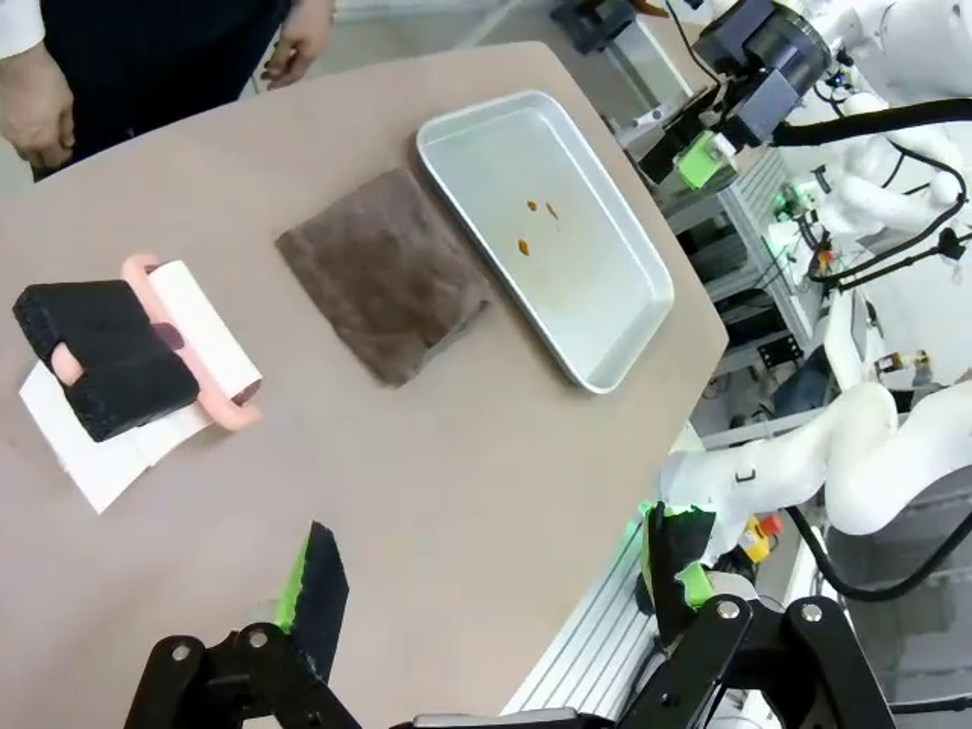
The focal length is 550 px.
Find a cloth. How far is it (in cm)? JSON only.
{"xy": [380, 261], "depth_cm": 47.8}
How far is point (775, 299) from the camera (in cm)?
175.8
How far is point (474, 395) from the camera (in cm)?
52.3
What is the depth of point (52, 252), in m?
0.31
